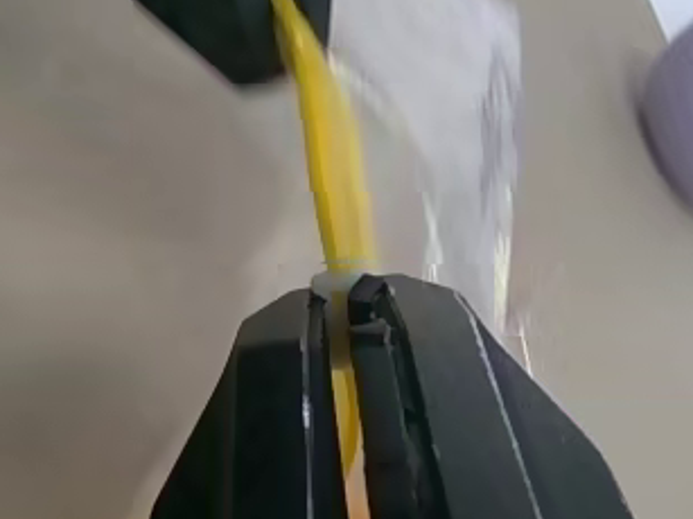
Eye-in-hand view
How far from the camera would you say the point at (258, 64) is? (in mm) 117 mm
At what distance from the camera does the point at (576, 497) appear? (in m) 0.066 m
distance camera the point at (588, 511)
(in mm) 65 mm
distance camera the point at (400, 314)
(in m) 0.084 m
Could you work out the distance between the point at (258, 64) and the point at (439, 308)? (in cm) 4.9 cm
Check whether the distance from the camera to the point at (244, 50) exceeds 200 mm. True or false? false
